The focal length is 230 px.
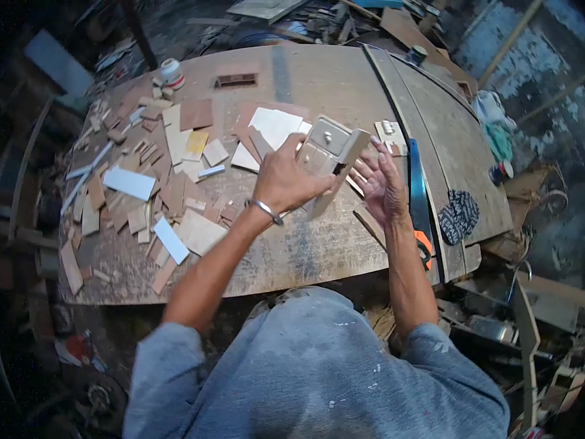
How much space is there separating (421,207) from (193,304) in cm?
83.1

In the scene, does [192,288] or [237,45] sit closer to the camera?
[192,288]

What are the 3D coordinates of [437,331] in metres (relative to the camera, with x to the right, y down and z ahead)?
(0.238, 0.186, 0.281)

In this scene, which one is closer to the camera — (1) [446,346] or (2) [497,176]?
(1) [446,346]

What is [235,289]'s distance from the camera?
0.680 m

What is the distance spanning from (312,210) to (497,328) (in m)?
1.303

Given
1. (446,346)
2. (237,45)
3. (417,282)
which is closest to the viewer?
(446,346)

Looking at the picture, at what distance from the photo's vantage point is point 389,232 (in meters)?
0.387

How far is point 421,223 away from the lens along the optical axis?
0.770m

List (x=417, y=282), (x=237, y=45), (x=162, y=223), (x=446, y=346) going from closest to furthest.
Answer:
(x=446, y=346)
(x=417, y=282)
(x=162, y=223)
(x=237, y=45)

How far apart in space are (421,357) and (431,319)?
3.76 inches

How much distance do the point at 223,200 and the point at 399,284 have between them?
1.978ft

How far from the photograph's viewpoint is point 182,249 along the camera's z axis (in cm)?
66.6

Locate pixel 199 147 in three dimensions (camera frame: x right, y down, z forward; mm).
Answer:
(-353, -273, 770)

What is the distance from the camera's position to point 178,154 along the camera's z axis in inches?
29.83

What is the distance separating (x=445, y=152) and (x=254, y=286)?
40.81 inches

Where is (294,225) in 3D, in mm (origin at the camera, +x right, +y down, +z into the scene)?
(5, 19, 745)

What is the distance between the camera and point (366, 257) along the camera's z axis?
740mm

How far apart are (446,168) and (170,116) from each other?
1.275 m

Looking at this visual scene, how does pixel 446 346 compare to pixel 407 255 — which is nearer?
pixel 446 346

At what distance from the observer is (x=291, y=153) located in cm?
30.8

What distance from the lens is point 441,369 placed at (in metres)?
0.198

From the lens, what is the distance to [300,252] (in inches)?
28.79
